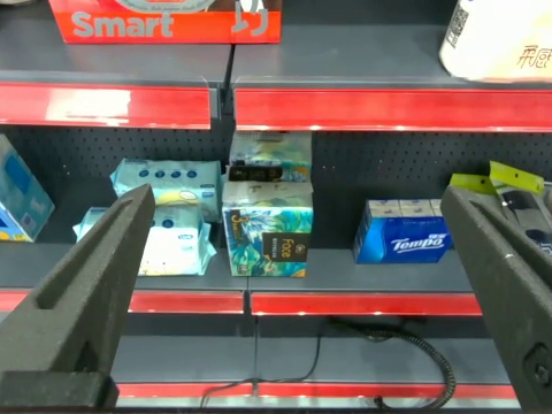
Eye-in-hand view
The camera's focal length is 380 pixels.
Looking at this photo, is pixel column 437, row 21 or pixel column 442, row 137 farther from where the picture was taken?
pixel column 442, row 137
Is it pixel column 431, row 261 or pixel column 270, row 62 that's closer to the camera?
pixel column 270, row 62
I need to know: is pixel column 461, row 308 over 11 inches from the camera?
yes
